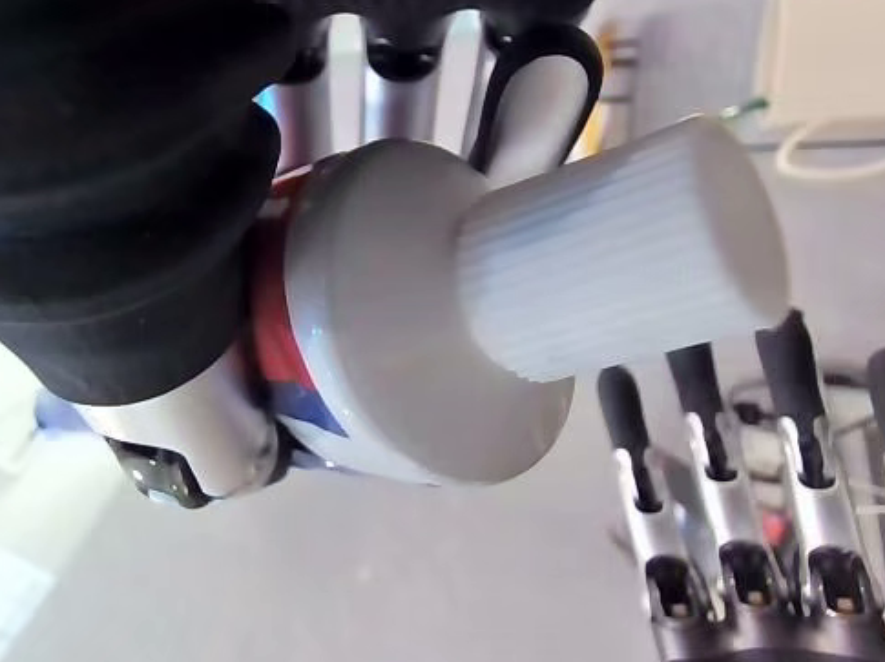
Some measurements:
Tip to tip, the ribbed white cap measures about 4 cm.
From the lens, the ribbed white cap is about 7 cm away.
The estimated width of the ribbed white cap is 3 cm.
